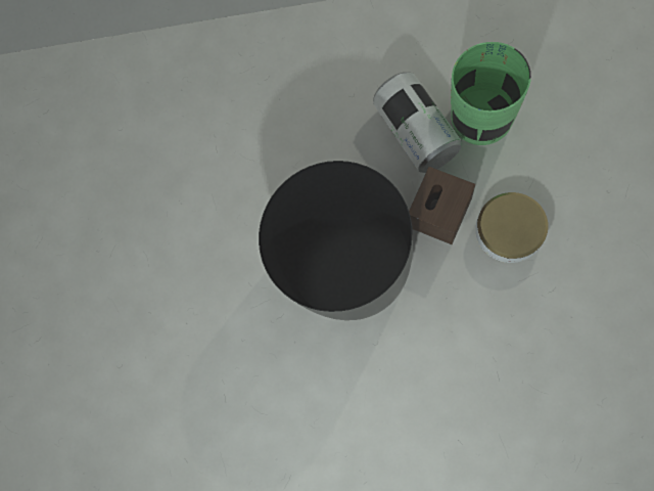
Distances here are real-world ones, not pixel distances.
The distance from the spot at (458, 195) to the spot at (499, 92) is 18.2 cm.
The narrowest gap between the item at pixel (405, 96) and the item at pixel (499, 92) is 0.9 cm.
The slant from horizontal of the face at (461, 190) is 0 degrees.
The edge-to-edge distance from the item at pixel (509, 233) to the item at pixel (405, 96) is 7.7 cm.
